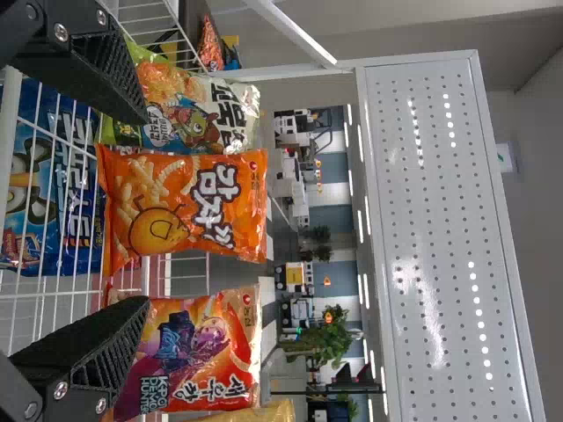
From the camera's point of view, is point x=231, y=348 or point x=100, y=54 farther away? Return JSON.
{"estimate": "point x=231, y=348"}
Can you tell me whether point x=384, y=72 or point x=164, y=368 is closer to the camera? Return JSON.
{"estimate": "point x=164, y=368"}
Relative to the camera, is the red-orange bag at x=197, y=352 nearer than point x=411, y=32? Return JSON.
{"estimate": true}
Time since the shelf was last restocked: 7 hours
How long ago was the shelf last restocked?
7 hours ago
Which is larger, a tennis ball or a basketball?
A basketball is larger than a tennis ball.
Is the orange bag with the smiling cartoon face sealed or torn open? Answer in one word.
Sealed
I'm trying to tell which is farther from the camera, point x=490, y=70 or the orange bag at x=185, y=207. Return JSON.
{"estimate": "point x=490, y=70"}
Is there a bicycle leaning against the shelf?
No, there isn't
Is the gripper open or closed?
It is open
